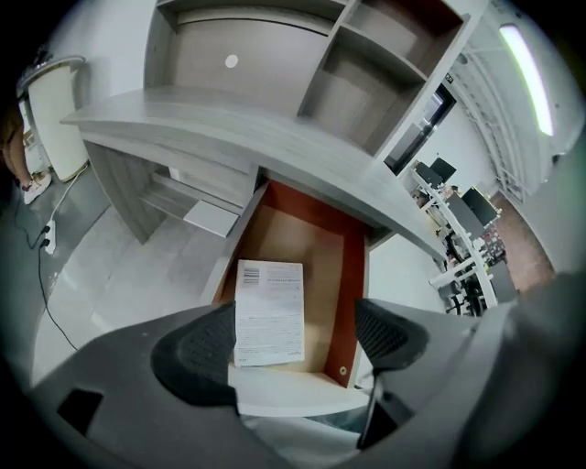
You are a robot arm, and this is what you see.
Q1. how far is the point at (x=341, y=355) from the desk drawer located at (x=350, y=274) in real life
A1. 12.5 cm

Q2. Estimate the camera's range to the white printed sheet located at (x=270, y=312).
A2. 15.5 cm

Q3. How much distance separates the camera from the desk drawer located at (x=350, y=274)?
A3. 21.6 cm

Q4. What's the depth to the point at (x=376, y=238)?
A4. 20.7 cm

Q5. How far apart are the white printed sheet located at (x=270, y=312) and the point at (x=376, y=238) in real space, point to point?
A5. 19.4 cm

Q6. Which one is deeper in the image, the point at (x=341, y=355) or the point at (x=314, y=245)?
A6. the point at (x=314, y=245)

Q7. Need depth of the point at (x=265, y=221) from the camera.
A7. 23.3 cm

